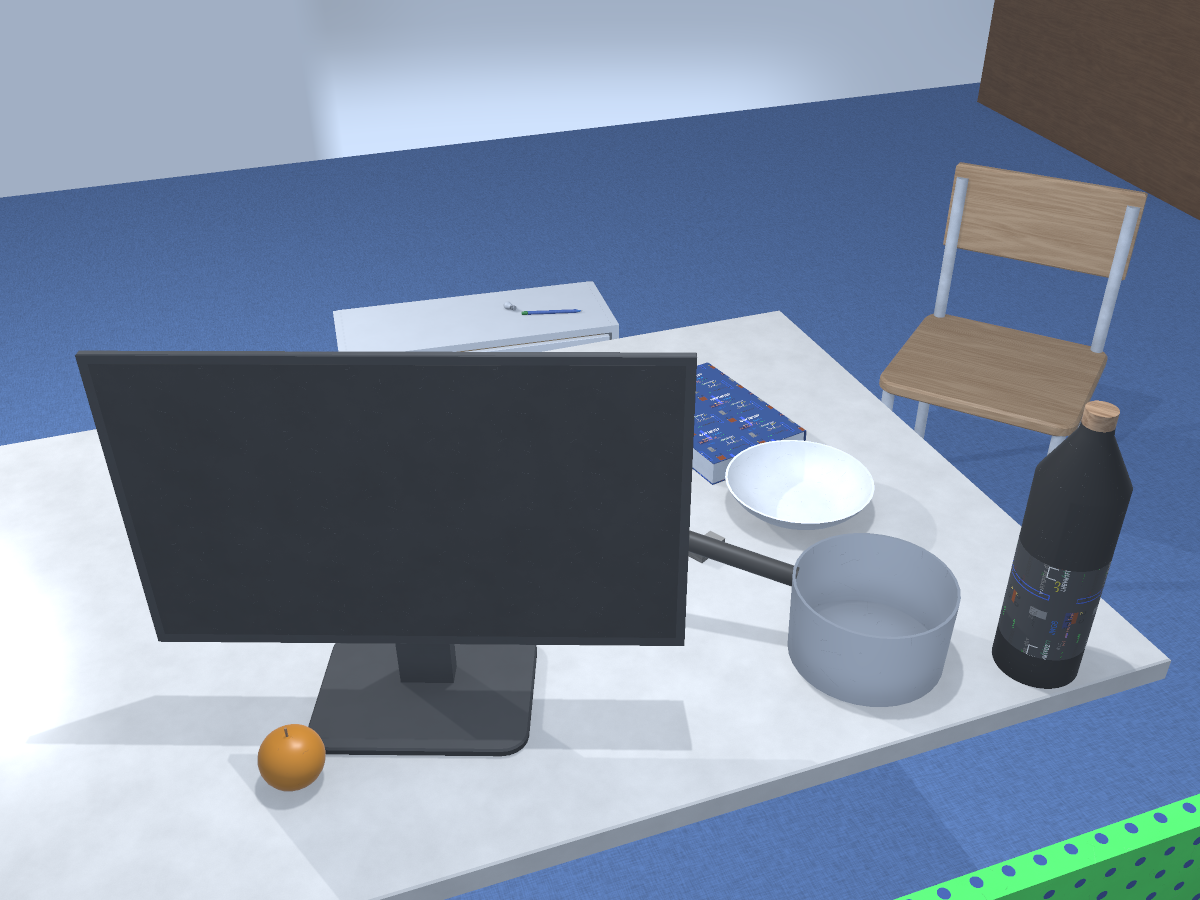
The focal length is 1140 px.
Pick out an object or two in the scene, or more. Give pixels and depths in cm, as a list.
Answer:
- bowl (799, 484): 148.4 cm
- pot (864, 602): 128.8 cm

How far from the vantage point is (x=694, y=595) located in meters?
1.31

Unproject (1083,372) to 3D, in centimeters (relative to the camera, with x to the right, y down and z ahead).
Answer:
(111.8, -17.9, 263.3)

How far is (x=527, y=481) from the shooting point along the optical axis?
1.02 metres

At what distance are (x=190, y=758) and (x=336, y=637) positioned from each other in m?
0.18

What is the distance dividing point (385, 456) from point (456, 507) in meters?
0.08

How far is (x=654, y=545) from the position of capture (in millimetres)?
1062

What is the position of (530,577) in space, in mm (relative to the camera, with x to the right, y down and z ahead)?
(-66, 122, 1086)

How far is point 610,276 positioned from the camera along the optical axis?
13.788 ft

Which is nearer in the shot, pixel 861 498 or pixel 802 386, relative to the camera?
pixel 861 498

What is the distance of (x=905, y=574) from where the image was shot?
1.25 m

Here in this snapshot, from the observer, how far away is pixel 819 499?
4.777 ft

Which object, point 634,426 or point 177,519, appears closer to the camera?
point 634,426

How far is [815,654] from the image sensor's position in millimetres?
1160

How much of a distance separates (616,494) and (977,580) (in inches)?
20.79

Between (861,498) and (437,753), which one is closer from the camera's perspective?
(437,753)

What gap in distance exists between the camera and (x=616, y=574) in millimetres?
1082

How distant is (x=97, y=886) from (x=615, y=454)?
58.6 cm
